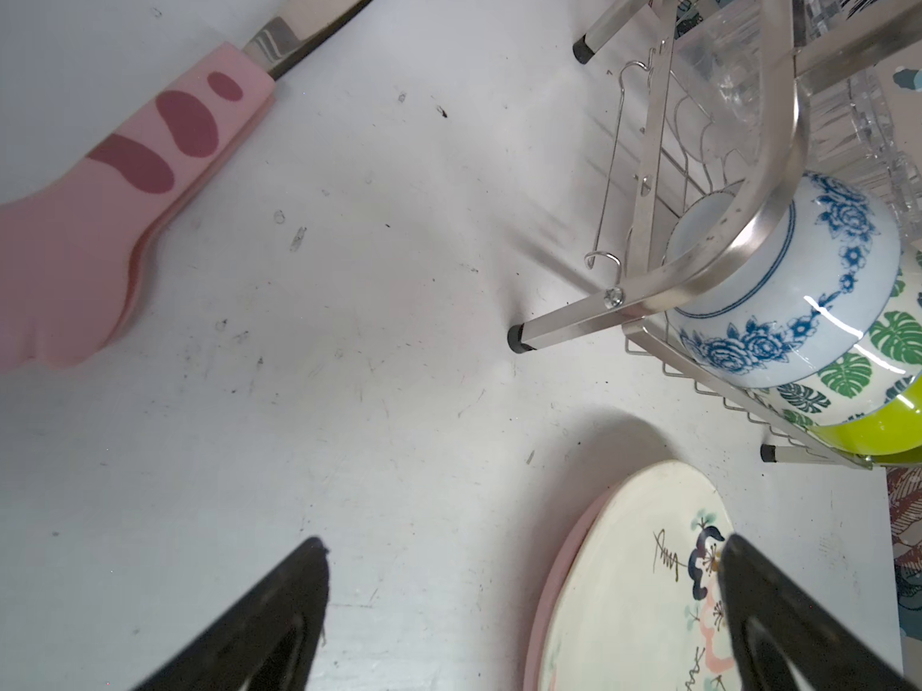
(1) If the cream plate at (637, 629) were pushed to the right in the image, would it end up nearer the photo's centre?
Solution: No
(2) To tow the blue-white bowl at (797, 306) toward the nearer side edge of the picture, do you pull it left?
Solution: No
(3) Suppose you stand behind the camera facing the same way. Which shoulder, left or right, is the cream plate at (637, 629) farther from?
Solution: Left
